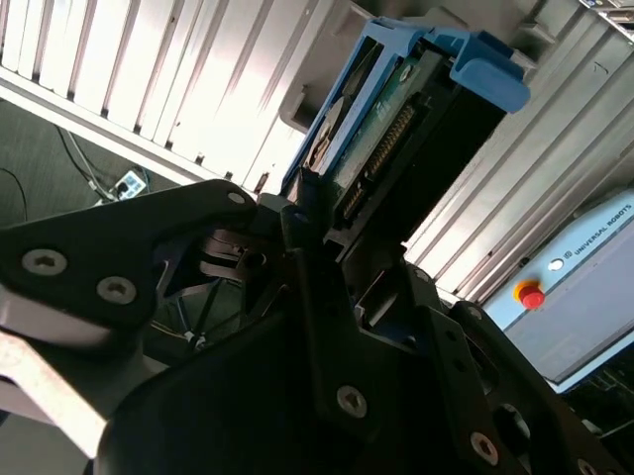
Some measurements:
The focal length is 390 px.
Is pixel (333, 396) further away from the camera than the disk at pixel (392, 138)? nope
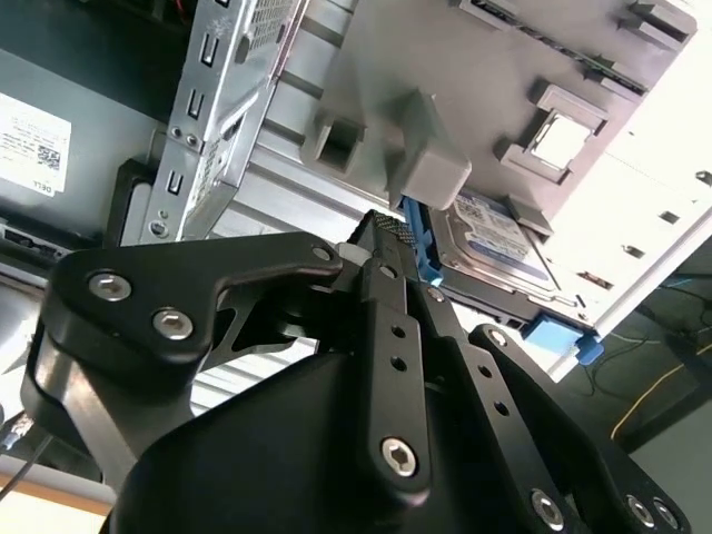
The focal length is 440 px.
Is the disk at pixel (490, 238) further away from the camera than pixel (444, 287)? yep
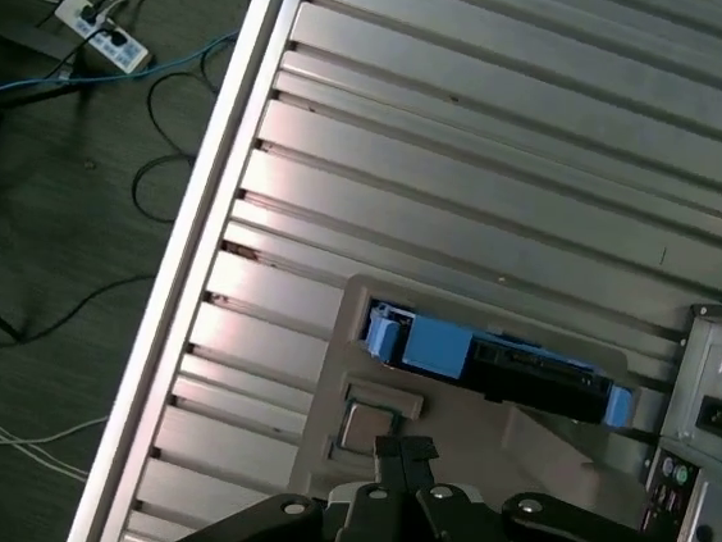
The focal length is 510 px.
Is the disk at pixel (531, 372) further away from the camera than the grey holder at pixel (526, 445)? nope
